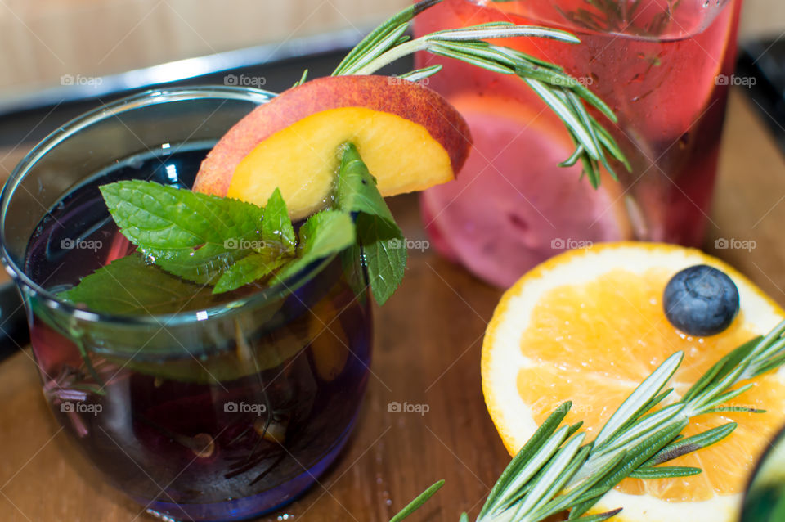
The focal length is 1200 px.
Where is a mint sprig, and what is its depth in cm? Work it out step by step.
Pixel: (237, 241)
Edge pixels: (60, 293), (394, 222)
Size in the image = sqrt((394 - 60)**2 + (293 - 222)**2) = 341 px
Real size ~ 7.1 cm
Distance from the camera = focal length * real size / size in the image = 1200 * 7.1 / 341 = 25.0 cm
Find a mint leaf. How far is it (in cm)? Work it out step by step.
Pixel: (184, 227)
Edge pixels: (107, 204), (261, 244)
Size in the image = sqrt((261 - 107)**2 + (244 - 204)**2) = 159 px
Real size ~ 3.3 cm
Distance from the camera = focal length * real size / size in the image = 1200 * 3.3 / 159 = 24.9 cm
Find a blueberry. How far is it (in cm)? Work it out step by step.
Pixel: (701, 300)
Edge pixels: (662, 299), (737, 302)
Size in the image = sqrt((737 - 662)**2 + (302 - 299)**2) = 75 px
Real size ~ 1.8 cm
Distance from the camera = focal length * real size / size in the image = 1200 * 1.8 / 75 = 28.8 cm
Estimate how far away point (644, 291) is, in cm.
29.9
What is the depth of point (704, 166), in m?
0.317
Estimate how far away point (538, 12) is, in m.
0.294
